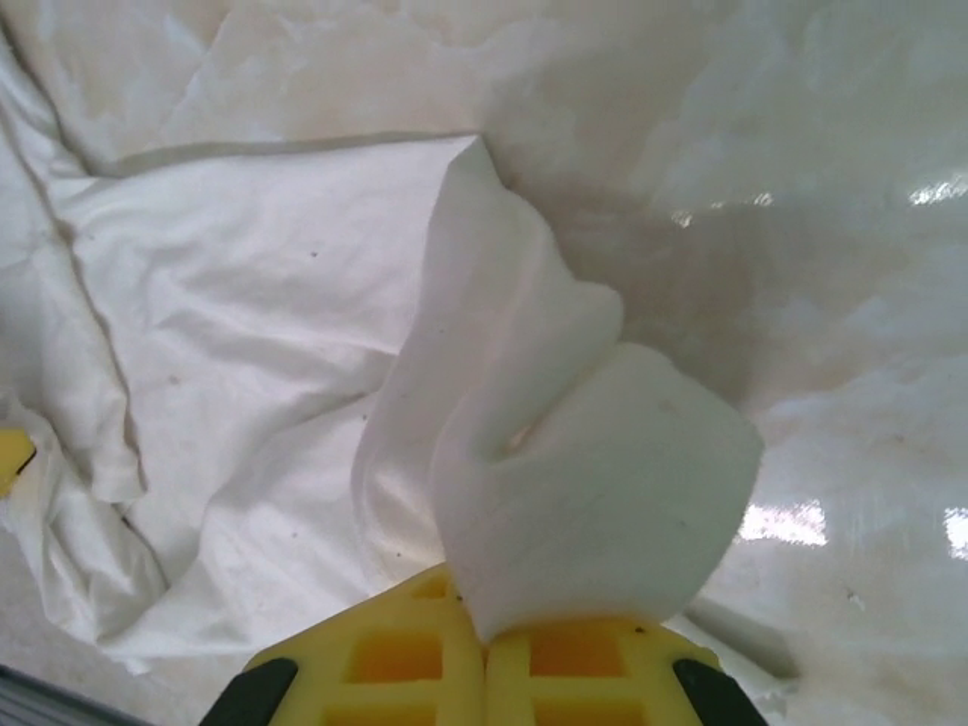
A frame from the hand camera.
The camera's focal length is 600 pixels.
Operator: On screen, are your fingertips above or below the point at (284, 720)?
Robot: above
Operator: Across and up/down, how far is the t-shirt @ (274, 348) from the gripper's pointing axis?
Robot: 9.7 cm to the left; 3.8 cm down
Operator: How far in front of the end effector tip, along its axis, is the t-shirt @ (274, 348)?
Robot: 18.3 cm
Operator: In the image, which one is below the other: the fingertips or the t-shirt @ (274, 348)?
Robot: the fingertips
